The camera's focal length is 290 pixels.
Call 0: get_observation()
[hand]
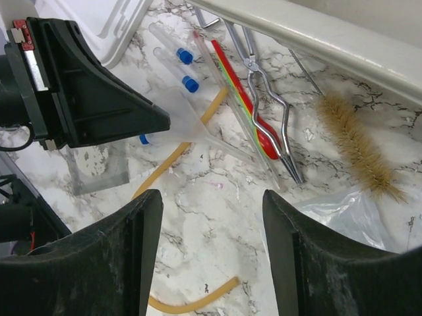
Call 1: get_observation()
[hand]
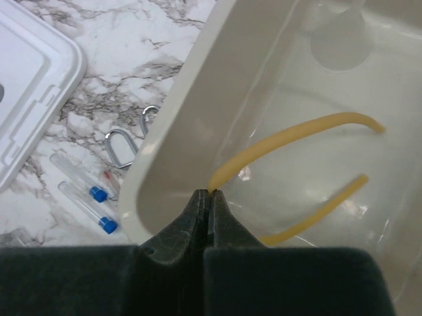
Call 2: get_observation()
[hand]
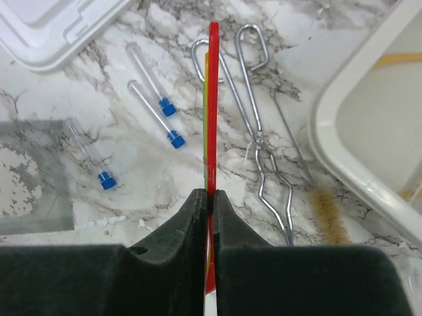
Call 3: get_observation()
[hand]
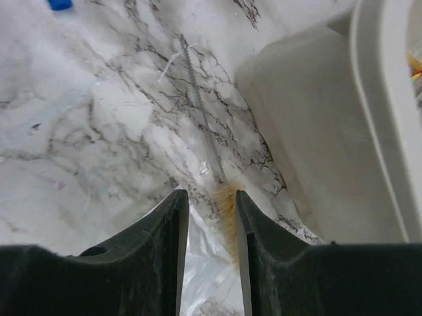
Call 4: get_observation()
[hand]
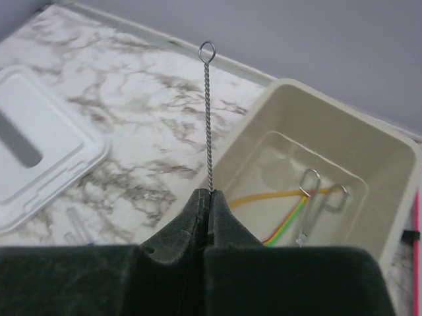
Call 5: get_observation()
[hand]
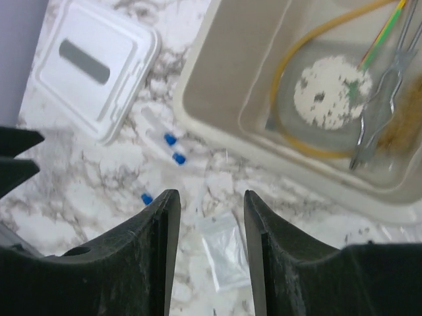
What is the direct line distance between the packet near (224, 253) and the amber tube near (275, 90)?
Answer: 217 mm
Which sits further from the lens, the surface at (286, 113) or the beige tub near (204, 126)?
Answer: The surface at (286, 113)
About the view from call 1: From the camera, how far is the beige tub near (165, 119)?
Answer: 160 mm
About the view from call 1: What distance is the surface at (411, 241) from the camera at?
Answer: 227 mm
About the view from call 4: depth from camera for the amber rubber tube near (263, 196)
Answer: 453 mm
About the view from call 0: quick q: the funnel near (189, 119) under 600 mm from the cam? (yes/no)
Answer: Yes
